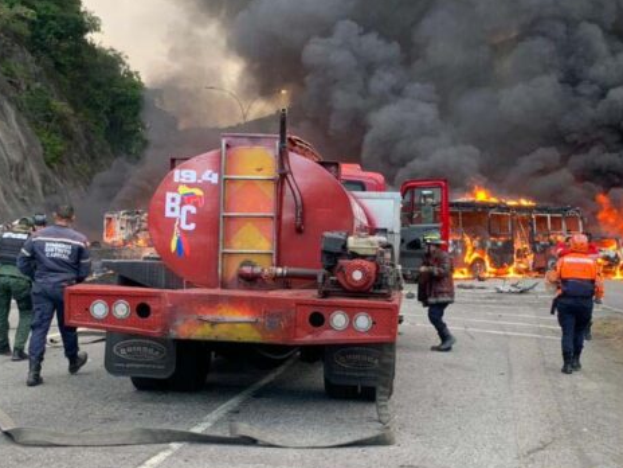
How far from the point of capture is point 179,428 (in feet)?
18.8

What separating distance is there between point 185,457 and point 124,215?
14.2 metres

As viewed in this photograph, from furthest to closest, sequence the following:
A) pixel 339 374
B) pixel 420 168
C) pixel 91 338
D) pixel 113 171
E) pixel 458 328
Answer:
pixel 420 168
pixel 113 171
pixel 458 328
pixel 91 338
pixel 339 374

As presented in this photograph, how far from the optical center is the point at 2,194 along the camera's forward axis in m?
32.6

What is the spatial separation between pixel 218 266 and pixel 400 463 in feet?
8.01

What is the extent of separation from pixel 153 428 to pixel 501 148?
33.6 metres

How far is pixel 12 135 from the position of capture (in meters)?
36.1

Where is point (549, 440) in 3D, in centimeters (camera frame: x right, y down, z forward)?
(175, 151, 580)

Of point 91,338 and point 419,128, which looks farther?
point 419,128

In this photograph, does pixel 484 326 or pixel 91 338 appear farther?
pixel 484 326

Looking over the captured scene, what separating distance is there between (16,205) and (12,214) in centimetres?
106

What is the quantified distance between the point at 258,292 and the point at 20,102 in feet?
120

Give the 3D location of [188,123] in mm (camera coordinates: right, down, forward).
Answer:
(-4079, -3665, 26978)

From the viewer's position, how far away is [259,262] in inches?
262

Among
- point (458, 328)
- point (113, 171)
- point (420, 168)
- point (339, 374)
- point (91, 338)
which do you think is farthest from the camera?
point (420, 168)

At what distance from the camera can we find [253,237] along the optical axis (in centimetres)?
666

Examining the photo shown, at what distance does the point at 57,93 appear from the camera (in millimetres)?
44966

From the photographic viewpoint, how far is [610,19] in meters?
36.9

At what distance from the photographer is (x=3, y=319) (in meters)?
9.19

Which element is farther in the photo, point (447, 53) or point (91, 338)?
point (447, 53)

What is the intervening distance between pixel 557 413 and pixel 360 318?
2214 mm

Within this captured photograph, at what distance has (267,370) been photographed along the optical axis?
327 inches

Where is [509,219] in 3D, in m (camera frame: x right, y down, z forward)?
(6.88, -0.48, 27.85)
